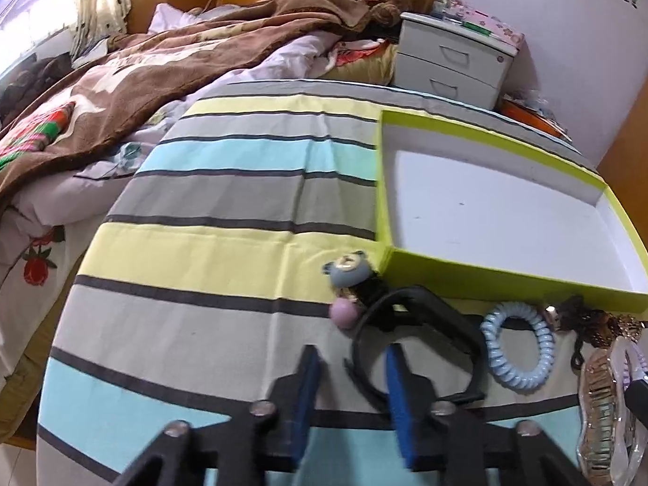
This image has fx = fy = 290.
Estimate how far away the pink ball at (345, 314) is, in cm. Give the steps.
Physical span ≈ 1.4 cm
Edge pixels: (332, 303), (355, 323)
Span in the image = √((355 − 332)² + (323 − 303)²) = 30 px
Depth = focal length × physical span ÷ span in the image = 290 × 1.4 ÷ 30 = 13.5 cm
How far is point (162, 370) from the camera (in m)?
0.114
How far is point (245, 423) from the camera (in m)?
0.072
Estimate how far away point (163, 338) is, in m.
0.122
